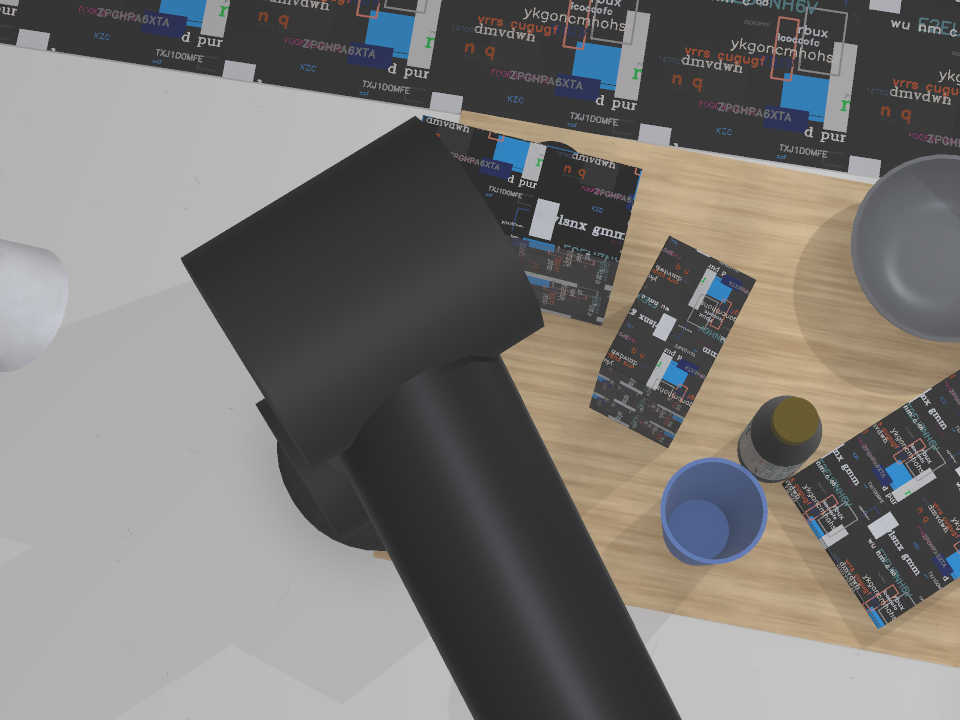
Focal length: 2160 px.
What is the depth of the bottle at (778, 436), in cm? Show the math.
Physical size ≈ 4.5 cm
Edges: (756, 414), (804, 462)
Apparent size = √((804 − 756)² + (462 − 414)²) = 68 px
Depth = focal length × physical size / apparent size = 2160 × 4.5 / 68 = 142.9 cm
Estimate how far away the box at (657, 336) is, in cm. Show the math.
Physical size ≈ 6.3 cm
Edges: (625, 319), (712, 364)
Apparent size = √((712 − 625)² + (364 − 319)²) = 98 px
Depth = focal length × physical size / apparent size = 2160 × 6.3 / 98 = 138.9 cm
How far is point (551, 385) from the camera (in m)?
1.54
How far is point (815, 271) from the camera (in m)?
1.56
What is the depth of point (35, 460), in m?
1.53
